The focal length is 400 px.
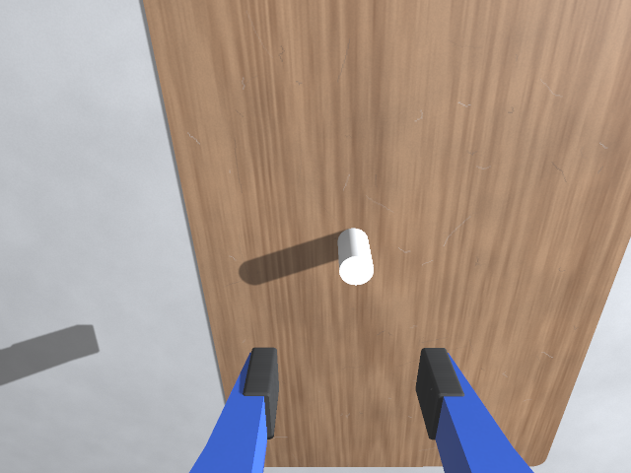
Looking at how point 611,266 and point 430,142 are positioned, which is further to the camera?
point 611,266

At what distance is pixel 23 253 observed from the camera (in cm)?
21.7

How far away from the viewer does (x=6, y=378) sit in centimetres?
26.3

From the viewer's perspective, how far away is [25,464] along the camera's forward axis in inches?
12.11

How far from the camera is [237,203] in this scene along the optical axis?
19.9 cm

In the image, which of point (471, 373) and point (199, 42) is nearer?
point (199, 42)

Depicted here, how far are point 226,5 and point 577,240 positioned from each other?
198 mm

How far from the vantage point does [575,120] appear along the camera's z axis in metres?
0.18

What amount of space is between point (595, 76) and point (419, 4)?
8.1 centimetres

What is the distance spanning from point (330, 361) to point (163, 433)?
13.9 cm

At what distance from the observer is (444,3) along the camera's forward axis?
157 mm

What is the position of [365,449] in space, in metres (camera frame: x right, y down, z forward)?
(0.036, 0.153, 0.289)

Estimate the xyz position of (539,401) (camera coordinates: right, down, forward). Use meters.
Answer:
(0.146, 0.107, 0.261)

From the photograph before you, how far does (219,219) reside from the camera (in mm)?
203

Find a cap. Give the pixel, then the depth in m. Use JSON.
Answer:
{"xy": [354, 257], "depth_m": 0.180}

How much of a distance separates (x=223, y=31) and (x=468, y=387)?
0.518ft

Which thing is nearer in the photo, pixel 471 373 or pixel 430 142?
pixel 430 142

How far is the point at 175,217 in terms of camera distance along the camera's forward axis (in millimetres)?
205
